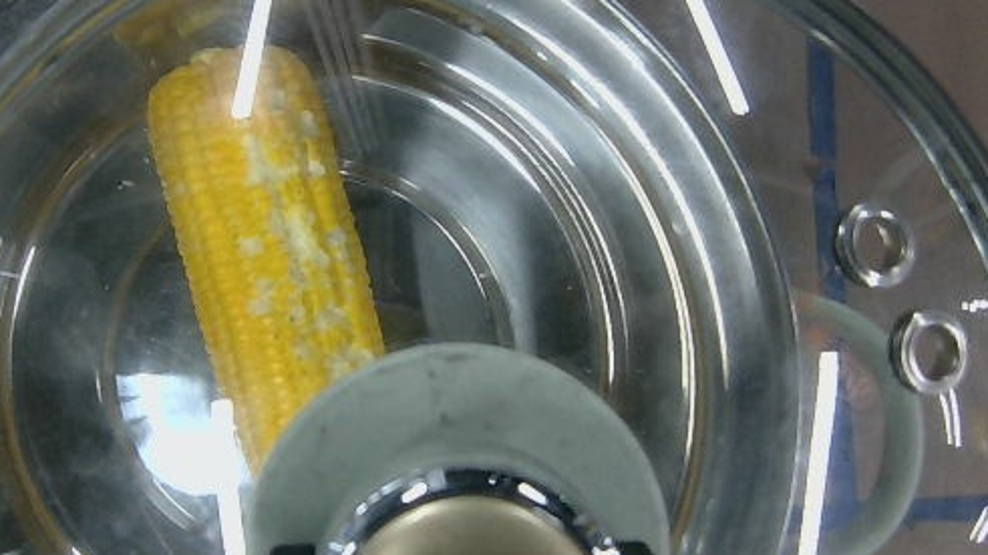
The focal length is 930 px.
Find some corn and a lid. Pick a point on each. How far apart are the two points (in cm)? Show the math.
Corn: at (248, 165), depth ≈ 24.4 cm
Lid: at (622, 151), depth ≈ 23.1 cm
Gap in the image plane ≈ 9.5 cm
Depth gap = 24.4 − 23.1 = 1.3 cm
Straight-line distance = √(gap in the image plane² + depth gap²) = √(9.5² + 1.3²) = 9.6 cm
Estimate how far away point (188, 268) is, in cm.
24.6
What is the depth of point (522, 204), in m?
0.277
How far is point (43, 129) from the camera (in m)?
0.228
